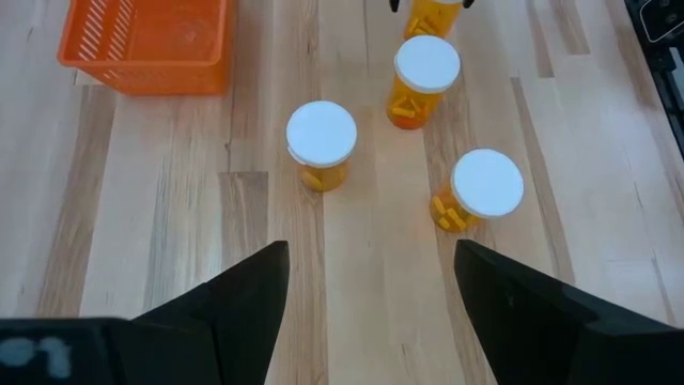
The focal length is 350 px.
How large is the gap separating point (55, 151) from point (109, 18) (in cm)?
11.7

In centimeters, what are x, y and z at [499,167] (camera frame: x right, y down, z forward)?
(9.9, -1.8, 22.0)

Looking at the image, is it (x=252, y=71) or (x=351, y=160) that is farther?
(x=252, y=71)

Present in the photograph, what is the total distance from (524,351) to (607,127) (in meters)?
0.325

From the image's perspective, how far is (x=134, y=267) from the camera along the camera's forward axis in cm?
25.3

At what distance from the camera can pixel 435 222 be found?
0.274 meters

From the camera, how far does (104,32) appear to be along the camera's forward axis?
0.276 metres

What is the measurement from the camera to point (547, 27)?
0.342 meters

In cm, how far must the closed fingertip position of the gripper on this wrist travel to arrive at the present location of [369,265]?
15.6

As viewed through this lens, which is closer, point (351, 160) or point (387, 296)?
point (387, 296)

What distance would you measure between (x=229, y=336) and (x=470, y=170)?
0.618ft

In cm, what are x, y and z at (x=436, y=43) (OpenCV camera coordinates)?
(6.6, -11.0, 24.7)

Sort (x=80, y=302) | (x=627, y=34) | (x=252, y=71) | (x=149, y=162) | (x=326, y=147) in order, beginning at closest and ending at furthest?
1. (x=326, y=147)
2. (x=80, y=302)
3. (x=149, y=162)
4. (x=252, y=71)
5. (x=627, y=34)

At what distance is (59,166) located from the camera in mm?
273

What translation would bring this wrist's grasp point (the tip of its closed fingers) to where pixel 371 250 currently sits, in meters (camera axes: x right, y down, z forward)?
(0.010, 0.023, 0.156)

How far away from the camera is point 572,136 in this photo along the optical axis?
306mm

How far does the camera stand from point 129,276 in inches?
9.87

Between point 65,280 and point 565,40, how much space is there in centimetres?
48.1

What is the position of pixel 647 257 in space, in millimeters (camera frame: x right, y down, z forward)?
(244, 49, 276)

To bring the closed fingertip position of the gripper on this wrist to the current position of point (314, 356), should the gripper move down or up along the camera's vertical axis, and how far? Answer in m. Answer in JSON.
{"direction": "down", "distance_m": 0.093}

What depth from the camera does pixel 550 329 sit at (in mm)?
64

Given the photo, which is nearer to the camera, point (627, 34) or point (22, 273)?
point (22, 273)

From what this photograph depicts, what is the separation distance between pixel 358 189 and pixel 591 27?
0.296 metres

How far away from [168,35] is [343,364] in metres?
0.317

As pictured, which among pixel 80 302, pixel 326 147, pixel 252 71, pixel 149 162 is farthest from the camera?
pixel 252 71

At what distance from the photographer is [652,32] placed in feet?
1.074

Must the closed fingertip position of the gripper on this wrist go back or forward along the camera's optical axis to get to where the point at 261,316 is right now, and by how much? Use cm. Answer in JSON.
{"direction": "back", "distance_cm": 2.9}
